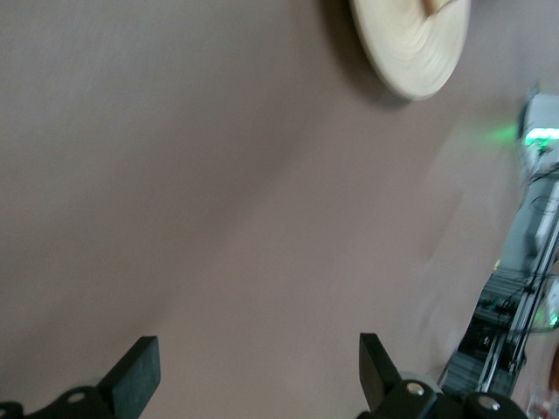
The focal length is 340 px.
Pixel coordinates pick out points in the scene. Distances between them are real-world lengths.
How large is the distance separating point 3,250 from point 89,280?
0.199ft

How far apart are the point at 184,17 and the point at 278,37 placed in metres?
0.105

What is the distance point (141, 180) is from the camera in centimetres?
28.8

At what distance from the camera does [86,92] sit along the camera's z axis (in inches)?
10.01

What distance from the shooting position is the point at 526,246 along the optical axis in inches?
37.14

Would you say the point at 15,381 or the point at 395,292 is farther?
the point at 395,292

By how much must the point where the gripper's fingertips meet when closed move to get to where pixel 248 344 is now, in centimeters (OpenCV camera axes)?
(-2.8, 8.7, 22.0)

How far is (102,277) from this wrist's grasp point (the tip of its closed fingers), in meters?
0.178

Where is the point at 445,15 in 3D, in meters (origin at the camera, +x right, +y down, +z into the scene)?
(0.247, -0.299, 0.506)

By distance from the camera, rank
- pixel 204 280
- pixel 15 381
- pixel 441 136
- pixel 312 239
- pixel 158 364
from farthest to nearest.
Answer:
1. pixel 441 136
2. pixel 312 239
3. pixel 204 280
4. pixel 15 381
5. pixel 158 364

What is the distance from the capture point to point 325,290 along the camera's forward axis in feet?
1.506

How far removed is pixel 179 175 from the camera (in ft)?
1.013

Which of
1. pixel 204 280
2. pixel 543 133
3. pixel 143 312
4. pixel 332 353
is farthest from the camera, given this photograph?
pixel 543 133

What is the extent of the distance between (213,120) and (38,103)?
0.138 meters

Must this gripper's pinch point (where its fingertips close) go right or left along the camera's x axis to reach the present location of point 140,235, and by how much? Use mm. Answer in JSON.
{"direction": "left", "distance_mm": 113}

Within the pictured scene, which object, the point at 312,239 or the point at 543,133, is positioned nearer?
the point at 312,239

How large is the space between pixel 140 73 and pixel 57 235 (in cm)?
14.4

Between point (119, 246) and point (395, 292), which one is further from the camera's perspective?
point (395, 292)

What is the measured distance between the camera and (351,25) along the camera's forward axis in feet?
1.401

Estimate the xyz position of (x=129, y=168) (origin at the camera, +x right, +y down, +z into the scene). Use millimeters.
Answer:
(-127, -38, 281)

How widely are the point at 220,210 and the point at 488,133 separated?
0.692 meters

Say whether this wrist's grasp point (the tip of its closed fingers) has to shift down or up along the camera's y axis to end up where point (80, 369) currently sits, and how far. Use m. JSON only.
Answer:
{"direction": "down", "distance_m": 0.066}

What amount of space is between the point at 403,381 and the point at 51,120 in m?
0.274

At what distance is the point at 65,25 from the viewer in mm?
242

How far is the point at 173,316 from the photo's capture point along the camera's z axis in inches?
12.67

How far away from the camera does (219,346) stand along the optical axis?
360mm

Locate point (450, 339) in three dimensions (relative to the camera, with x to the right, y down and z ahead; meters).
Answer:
(0.376, 0.282, 0.752)
